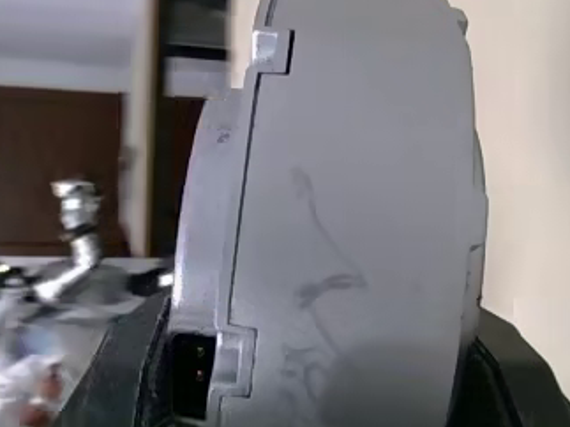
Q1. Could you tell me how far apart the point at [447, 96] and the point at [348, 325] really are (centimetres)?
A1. 2.9 cm

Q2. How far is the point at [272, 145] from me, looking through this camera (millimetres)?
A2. 78 mm

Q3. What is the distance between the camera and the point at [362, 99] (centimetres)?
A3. 8.2 cm

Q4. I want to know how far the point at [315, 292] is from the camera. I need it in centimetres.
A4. 7.3 cm

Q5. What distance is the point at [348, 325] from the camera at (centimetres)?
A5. 7.3 cm

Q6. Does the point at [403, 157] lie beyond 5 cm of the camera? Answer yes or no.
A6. Yes

